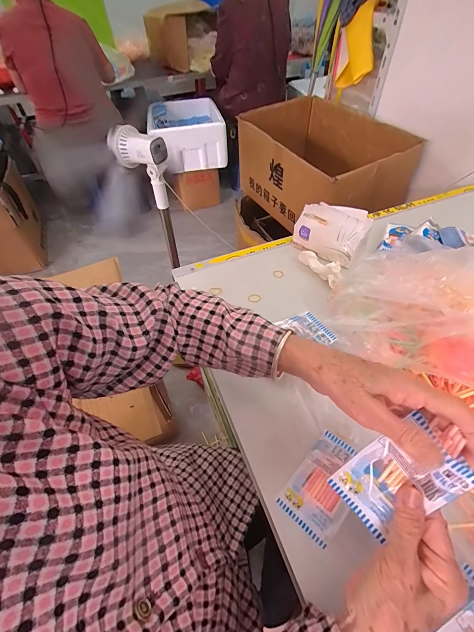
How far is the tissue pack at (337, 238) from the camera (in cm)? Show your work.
Edges: (300, 214), (360, 242)
True size: about 13.1 cm
Size in pixels = sqrt((360 - 300)^2 + (242 - 214)^2) = 66 px
Focal length: about 290 px
Distance from the camera = focal length * true size / size in pixels = 290 * 13.1 / 66 = 57.6 cm
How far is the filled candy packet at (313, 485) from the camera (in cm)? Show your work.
Edges: (353, 448), (299, 526)
True size: about 11.1 cm
Size in pixels = sqrt((353 - 299)^2 + (526 - 448)^2) = 95 px
Distance from the camera = focal length * true size / size in pixels = 290 * 11.1 / 95 = 33.9 cm
